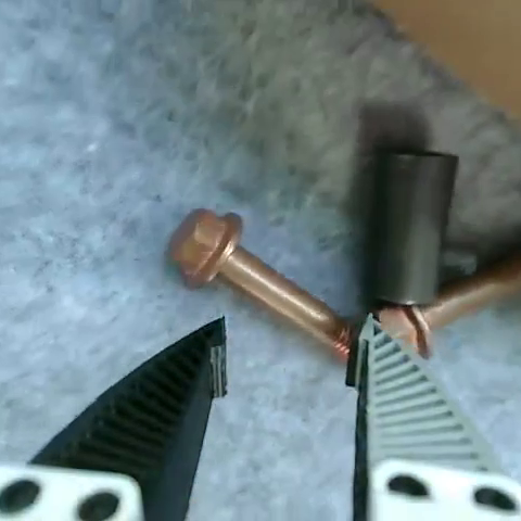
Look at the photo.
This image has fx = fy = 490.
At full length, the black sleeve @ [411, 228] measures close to 0.036 m.
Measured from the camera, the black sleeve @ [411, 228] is 0.110 m away.
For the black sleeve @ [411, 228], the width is 0.017 m.
